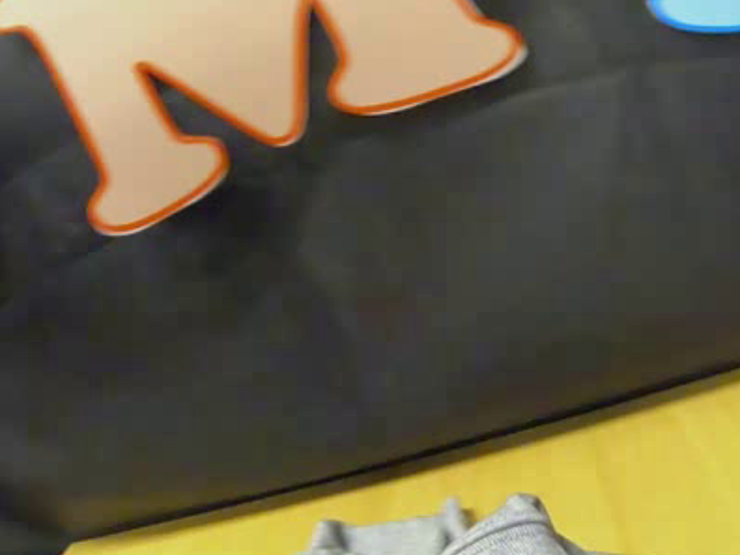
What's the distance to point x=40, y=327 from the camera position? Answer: Point x=40, y=327 is at a depth of 50.1 cm.
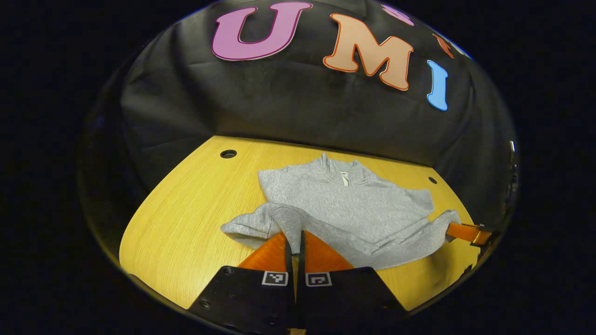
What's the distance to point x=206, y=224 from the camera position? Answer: Point x=206, y=224 is at a depth of 21.8 cm.
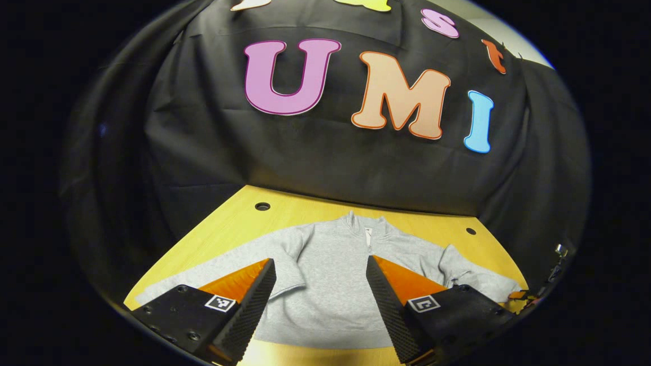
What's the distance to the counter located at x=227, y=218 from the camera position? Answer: The counter located at x=227, y=218 is at a depth of 50.0 cm.
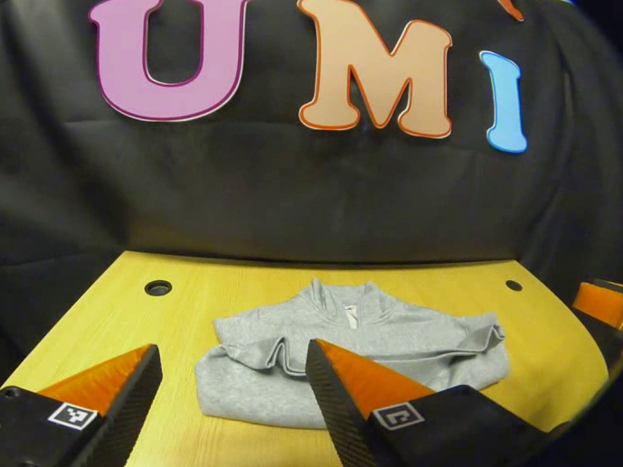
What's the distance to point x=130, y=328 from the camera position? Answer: Point x=130, y=328 is at a depth of 35.8 cm.
